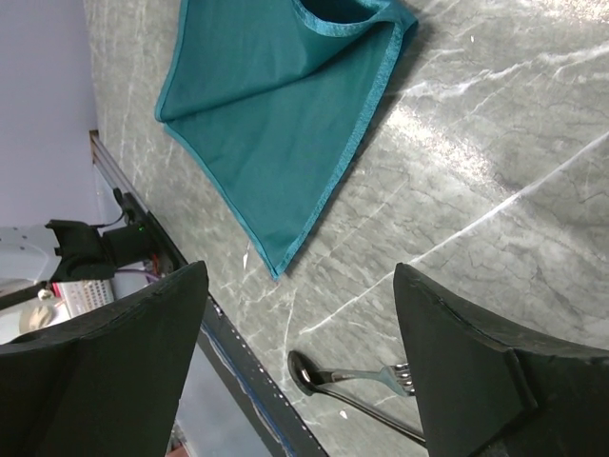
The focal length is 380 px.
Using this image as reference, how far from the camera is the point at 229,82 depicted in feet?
1.09

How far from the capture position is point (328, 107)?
0.826ft

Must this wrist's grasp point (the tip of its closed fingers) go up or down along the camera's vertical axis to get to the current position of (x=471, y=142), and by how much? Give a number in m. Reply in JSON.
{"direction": "up", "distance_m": 0.061}

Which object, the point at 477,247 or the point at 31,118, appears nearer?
the point at 477,247

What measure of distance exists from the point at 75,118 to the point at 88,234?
299mm

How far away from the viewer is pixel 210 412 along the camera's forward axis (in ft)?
2.04

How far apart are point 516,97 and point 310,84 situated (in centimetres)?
13.7

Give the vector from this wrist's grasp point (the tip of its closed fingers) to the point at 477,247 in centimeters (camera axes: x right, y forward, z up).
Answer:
(9.4, 5.1, 0.7)

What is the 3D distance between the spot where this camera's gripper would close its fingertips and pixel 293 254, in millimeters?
165

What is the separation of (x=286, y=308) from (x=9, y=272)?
37.5cm

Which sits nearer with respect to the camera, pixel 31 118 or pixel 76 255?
pixel 76 255

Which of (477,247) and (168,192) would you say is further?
(168,192)

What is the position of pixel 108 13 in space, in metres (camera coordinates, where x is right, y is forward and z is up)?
(-0.284, 0.517, 0.297)

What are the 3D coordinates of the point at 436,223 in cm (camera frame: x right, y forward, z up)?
(7.2, 21.6, 0.2)

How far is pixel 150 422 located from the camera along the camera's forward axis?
0.330 feet

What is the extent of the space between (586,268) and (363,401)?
20.7cm

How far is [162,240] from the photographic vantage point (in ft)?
1.88

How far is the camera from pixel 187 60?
36.6 centimetres

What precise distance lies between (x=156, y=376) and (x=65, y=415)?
38mm

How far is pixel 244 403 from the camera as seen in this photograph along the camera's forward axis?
49.3cm

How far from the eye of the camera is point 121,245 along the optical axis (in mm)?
572

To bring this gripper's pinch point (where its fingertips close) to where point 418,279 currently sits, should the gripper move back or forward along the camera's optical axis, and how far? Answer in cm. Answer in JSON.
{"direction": "back", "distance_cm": 2.8}

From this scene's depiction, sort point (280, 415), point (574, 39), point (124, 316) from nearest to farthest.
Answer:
point (124, 316), point (574, 39), point (280, 415)

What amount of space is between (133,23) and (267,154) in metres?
0.30

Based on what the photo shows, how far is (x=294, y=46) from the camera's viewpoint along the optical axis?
0.26m

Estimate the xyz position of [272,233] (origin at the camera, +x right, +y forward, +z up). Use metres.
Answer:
(-0.036, 0.340, -0.007)

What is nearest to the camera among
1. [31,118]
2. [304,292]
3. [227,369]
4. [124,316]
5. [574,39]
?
[124,316]
